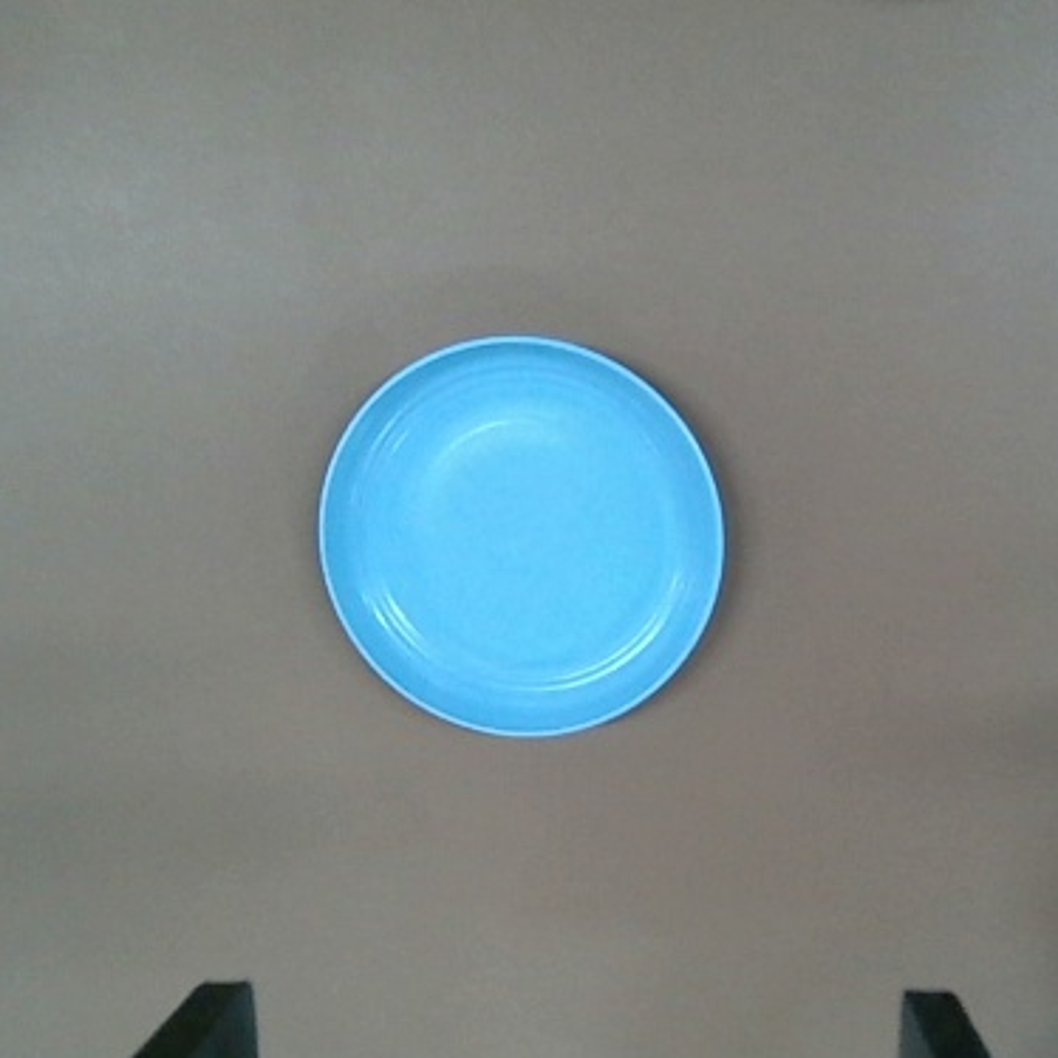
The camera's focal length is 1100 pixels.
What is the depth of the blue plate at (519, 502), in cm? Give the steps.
True size ≈ 20.1 cm
Opposite edges: (321, 536), (722, 536)
Size in pixels = 722 − 321 = 401 px
Depth = focal length × true size ÷ size in pixels = 1100 × 20.1 ÷ 401 = 55.1 cm
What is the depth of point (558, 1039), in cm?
63.7
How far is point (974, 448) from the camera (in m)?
0.547
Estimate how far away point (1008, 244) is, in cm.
52.3
